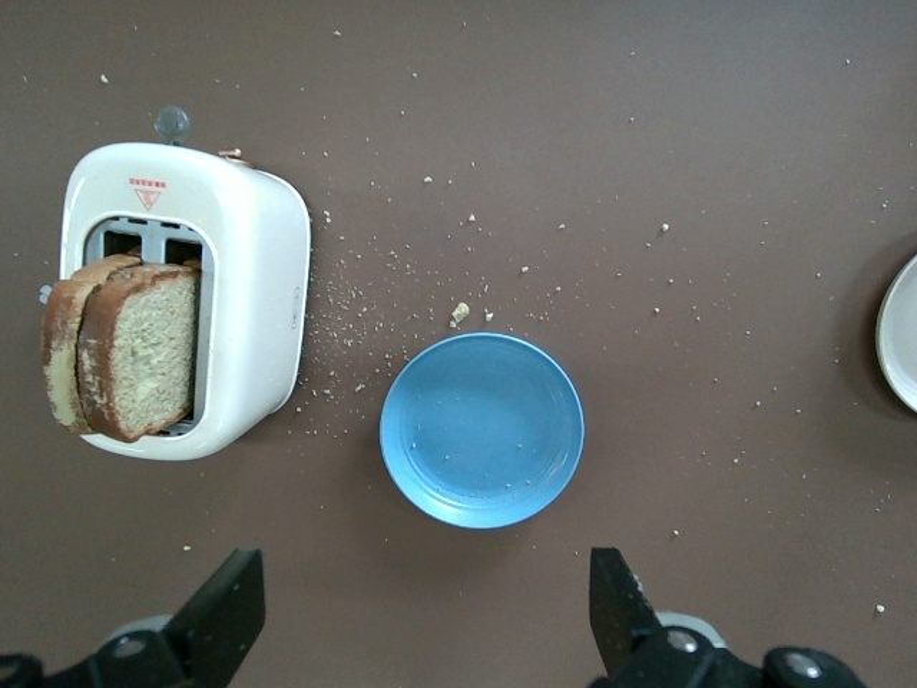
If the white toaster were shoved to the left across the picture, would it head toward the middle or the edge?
the edge
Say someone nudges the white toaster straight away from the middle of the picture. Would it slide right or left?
left
